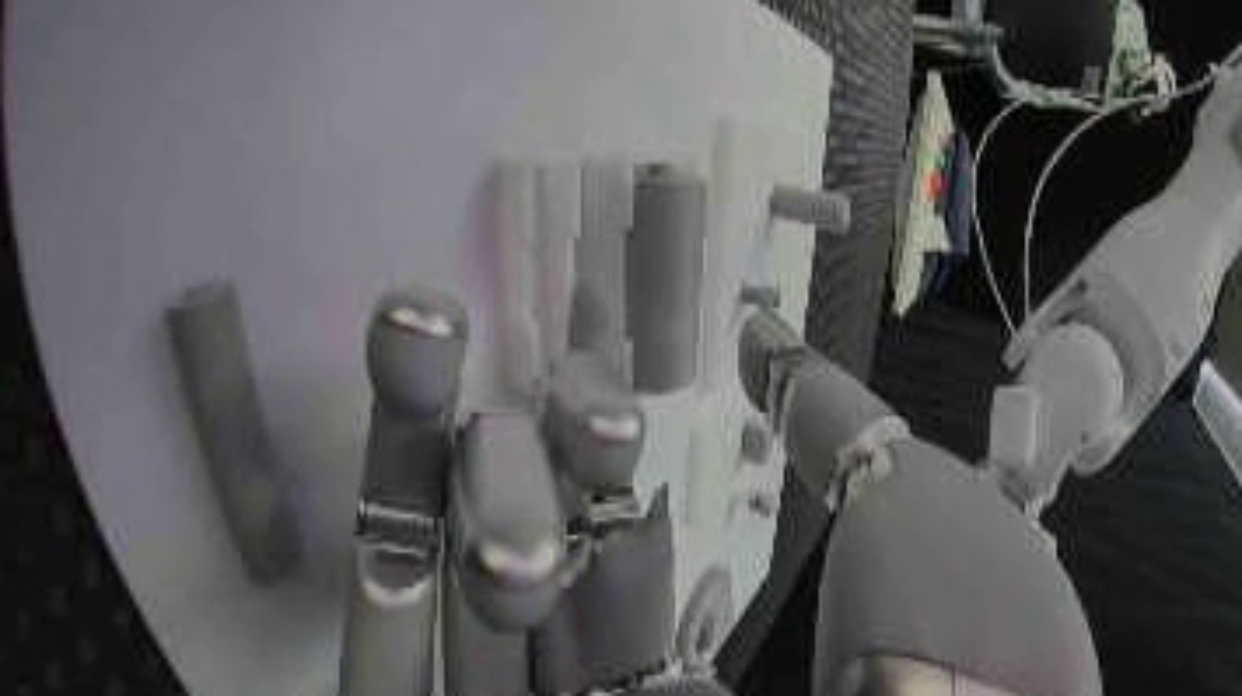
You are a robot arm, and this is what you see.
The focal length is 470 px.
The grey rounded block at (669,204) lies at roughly 14 centimetres from the camera.
